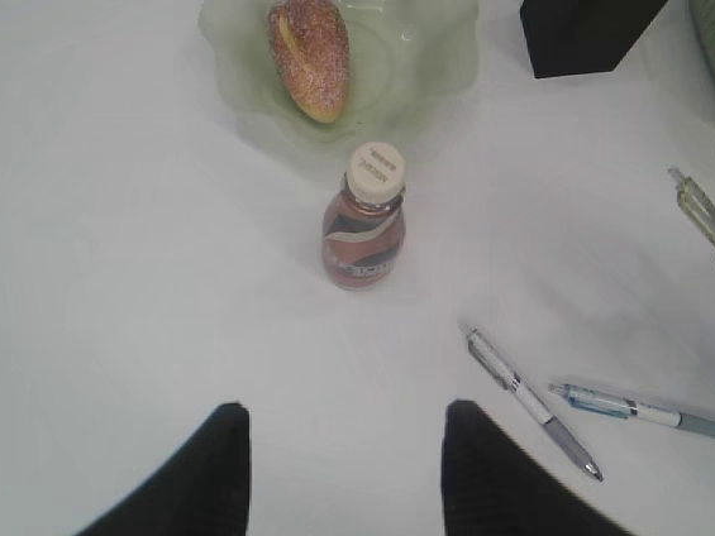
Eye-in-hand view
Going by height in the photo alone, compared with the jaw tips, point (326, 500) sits lower.
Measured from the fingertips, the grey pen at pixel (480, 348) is 14.5 in away.
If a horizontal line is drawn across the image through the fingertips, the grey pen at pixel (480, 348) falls above it.
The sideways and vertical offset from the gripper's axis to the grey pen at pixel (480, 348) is 4.1 in to the right and 5.6 in down.
